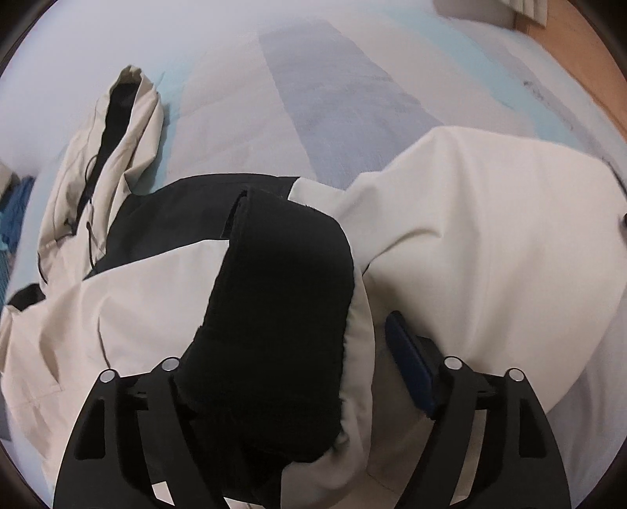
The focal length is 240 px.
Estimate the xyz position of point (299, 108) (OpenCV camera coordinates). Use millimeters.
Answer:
(-14, -171, 237)

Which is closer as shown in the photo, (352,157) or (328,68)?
(352,157)

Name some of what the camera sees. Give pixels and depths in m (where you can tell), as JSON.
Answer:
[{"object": "bed sheet", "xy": [333, 98], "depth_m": 0.237}, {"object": "wide black cuff", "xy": [274, 313]}, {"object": "blue cloth", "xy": [16, 212]}]

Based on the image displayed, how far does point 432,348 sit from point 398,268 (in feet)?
0.139

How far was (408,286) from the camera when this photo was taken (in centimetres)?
10.8

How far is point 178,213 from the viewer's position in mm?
173

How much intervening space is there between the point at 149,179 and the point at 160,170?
0.018 m

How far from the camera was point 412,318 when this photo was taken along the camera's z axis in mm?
104

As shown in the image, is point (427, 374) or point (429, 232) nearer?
point (427, 374)

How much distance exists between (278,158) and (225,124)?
10.9cm

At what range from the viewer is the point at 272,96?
25.4cm

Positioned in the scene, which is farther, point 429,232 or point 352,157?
point 352,157

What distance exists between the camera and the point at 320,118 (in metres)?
0.226

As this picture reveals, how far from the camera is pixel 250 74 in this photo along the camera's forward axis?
0.285m

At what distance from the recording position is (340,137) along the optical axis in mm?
210

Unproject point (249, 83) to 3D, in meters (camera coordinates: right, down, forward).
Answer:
(-0.092, -0.256, 0.276)

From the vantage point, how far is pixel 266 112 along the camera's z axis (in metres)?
0.243

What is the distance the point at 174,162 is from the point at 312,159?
170 mm
